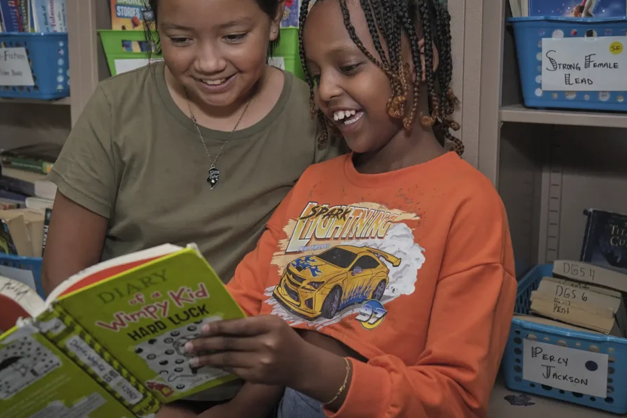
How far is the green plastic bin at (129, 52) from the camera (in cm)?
152.1
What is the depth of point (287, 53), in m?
1.401
